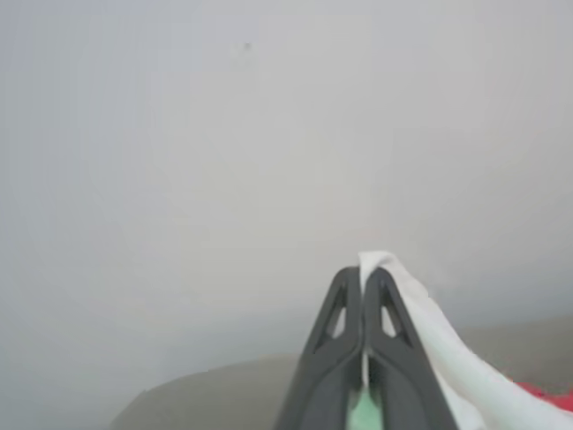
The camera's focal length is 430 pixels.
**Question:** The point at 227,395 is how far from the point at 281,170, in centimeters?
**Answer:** Around 25.0 centimeters, point to point.

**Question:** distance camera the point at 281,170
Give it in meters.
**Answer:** 0.494 meters.

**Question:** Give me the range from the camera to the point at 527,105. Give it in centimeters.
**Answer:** 45.6 centimeters from the camera.

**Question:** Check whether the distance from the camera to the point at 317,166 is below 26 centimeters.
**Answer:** no

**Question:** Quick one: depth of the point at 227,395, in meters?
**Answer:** Around 0.486 meters.

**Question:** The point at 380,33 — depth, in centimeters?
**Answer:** Depth: 40.7 centimeters.

